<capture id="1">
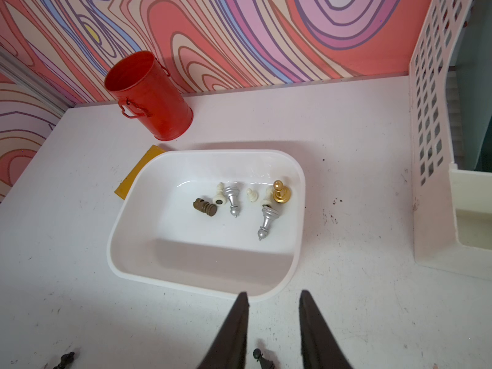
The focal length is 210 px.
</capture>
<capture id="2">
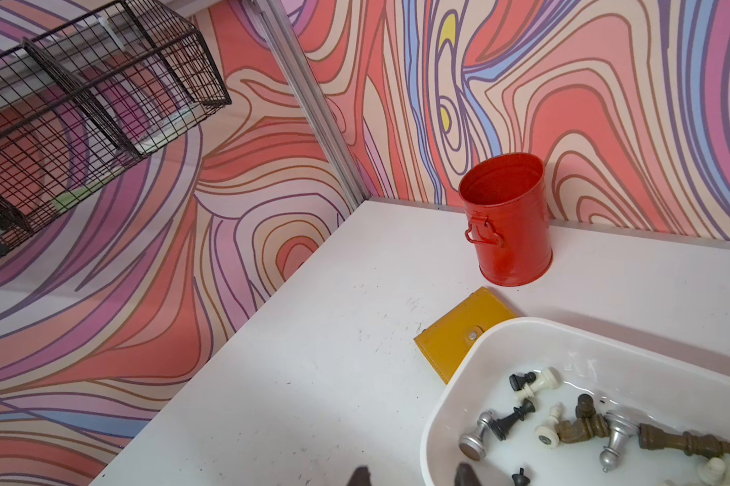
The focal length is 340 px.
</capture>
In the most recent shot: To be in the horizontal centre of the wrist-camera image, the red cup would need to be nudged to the left.
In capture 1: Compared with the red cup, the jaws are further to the right in the image.
